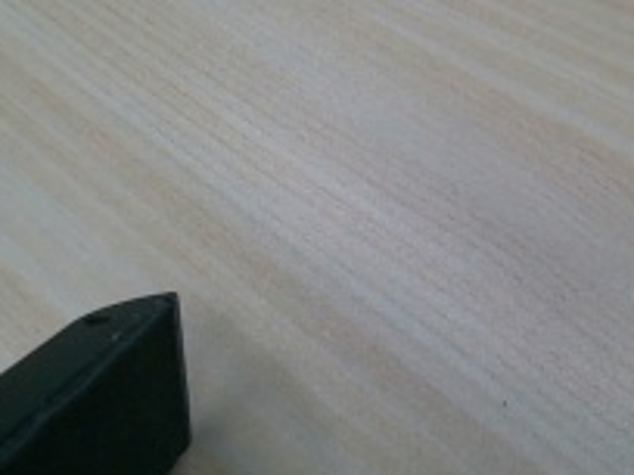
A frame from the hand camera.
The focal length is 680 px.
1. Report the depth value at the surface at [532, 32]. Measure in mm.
about 132 mm
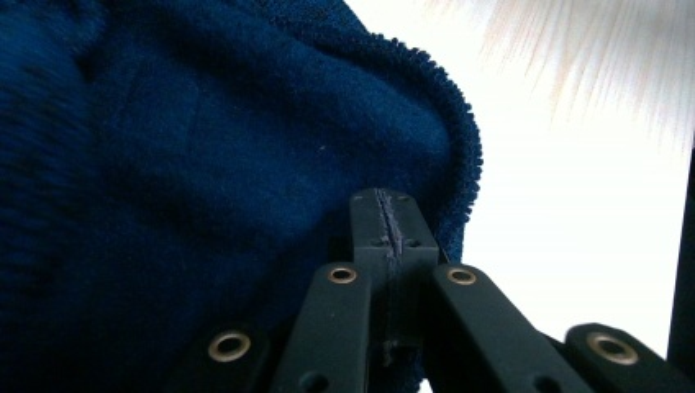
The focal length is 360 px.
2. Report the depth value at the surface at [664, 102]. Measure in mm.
about 161 mm
